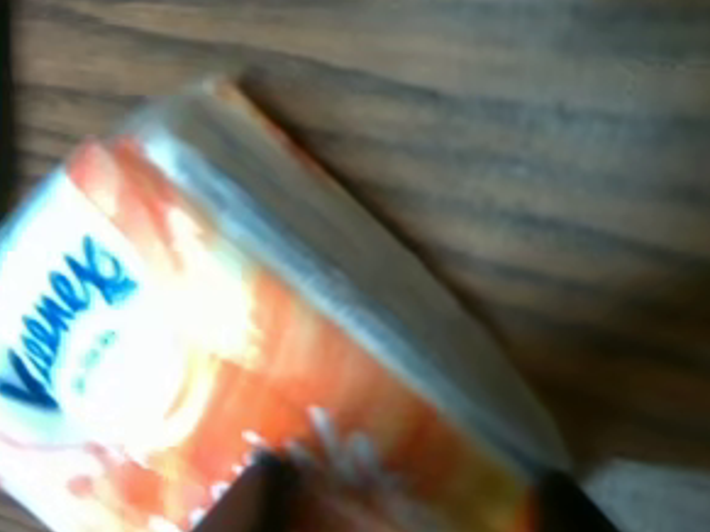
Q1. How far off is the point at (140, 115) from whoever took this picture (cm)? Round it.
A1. 12

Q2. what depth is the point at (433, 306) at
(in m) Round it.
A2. 0.10

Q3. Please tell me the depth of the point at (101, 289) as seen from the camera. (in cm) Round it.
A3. 10

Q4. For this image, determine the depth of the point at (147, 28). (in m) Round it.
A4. 0.11

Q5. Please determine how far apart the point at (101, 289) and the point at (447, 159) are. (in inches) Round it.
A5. 2

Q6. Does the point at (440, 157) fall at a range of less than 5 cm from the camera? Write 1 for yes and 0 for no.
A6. 0

